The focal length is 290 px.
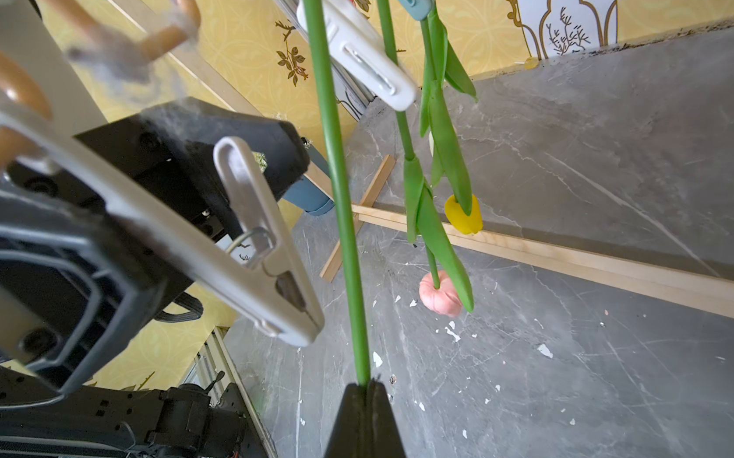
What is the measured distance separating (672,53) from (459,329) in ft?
1.366

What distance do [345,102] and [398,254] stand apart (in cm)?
54.9

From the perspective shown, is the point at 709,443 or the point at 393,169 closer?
the point at 709,443

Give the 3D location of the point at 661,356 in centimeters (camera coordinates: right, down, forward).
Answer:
(24.4, 9.9, 25.0)

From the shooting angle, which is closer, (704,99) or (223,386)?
(704,99)

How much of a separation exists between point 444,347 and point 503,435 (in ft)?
0.324

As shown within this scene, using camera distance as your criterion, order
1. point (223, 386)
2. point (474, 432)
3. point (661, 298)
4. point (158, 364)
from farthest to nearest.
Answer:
point (158, 364) → point (223, 386) → point (474, 432) → point (661, 298)

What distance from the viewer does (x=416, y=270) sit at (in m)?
0.450

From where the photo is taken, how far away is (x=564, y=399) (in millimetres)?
274

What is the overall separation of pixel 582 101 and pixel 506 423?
40.2 centimetres

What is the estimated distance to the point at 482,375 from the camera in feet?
1.064

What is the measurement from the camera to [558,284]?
32.5cm

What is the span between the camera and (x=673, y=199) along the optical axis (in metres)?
0.301

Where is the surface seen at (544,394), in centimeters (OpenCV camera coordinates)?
(16.8, 14.7, 28.5)

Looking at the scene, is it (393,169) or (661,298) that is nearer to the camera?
(661,298)

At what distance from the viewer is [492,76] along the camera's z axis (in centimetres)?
56.7

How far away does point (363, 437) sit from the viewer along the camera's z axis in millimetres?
72

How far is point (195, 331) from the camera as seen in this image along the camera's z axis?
73.3 centimetres

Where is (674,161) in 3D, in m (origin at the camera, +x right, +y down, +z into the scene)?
(0.321, -0.066, 0.317)

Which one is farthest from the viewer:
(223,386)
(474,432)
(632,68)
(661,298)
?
(223,386)

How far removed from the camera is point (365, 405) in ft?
0.267

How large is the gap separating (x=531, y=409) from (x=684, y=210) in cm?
23.0

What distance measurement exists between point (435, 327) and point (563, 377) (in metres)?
0.141
